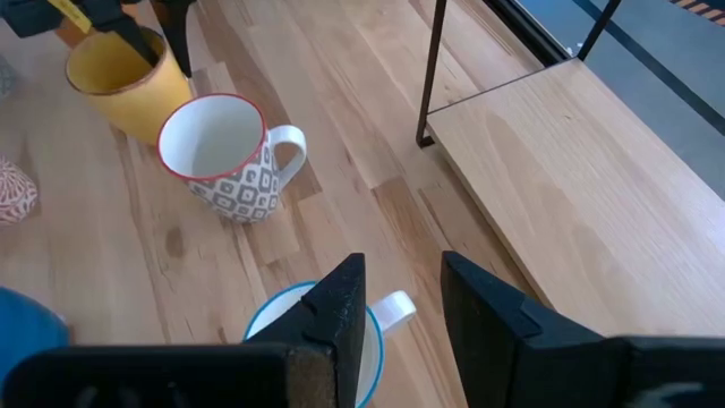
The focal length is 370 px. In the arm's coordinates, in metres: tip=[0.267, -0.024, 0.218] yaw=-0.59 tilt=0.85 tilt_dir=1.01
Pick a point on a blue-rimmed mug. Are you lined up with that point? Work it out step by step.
Blue-rimmed mug: pixel (391, 312)
Going straight down, the gripper lands at: (390, 352)
Gap right in the image ≈ -0.001 m
Gap up in the image ≈ 0.015 m
Image right, in the arm's axes = (cos(yaw), sin(yaw)) = (cos(-0.59), sin(-0.59)) = (0.831, -0.556)
Image up, in the arm's axes = (-sin(yaw), cos(yaw)) = (0.556, 0.831)
Move = gap right * image right + gap up * image up = -0.001 * (0.831, -0.556) + 0.015 * (0.556, 0.831) = (0.008, 0.013) m
New position = tip + move = (0.267, -0.024) + (0.008, 0.013) = (0.275, -0.011) m
Distance to move = sqrt(0.008^2 + 0.013^2) = 0.015 m
Lined up (within 0.02 m)? 0.015 < 0.02, so yes
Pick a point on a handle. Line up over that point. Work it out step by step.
Handle: pixel (286, 134)
Going straight down, the gripper lands at: (390, 352)
Gap right in the image ≈ -0.084 m
Gap up in the image ≈ 0.153 m
Image right, in the arm's axes = (cos(yaw), sin(yaw)) = (cos(-0.59), sin(-0.59)) = (0.831, -0.556)
Image up, in the arm's axes = (-sin(yaw), cos(yaw)) = (0.556, 0.831)
Move = gap right * image right + gap up * image up = -0.084 * (0.831, -0.556) + 0.153 * (0.556, 0.831) = (0.015, 0.174) m
New position = tip + move = (0.267, -0.024) + (0.015, 0.174) = (0.282, 0.150) m
Distance to move = sqrt(0.015^2 + 0.174^2) = 0.175 m
Lined up to begin with (within 0.02 m)? 0.175 >= 0.02, so no
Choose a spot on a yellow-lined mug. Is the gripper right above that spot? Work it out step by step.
Yellow-lined mug: pixel (137, 91)
Going straight down, the gripper lands at: (390, 352)
Gap right in the image ≈ -0.218 m
Gap up in the image ≈ 0.200 m
Image right, in the arm's axes = (cos(yaw), sin(yaw)) = (cos(-0.59), sin(-0.59)) = (0.831, -0.556)
Image up, in the arm's axes = (-sin(yaw), cos(yaw)) = (0.556, 0.831)
Move = gap right * image right + gap up * image up = -0.218 * (0.831, -0.556) + 0.200 * (0.556, 0.831) = (-0.070, 0.287) m
New position = tip + move = (0.267, -0.024) + (-0.070, 0.287) = (0.197, 0.263) m
Distance to move = sqrt((-0.070)^2 + 0.287^2) = 0.295 m
Lined up (within 0.02 m)? 0.295 >= 0.02, so no
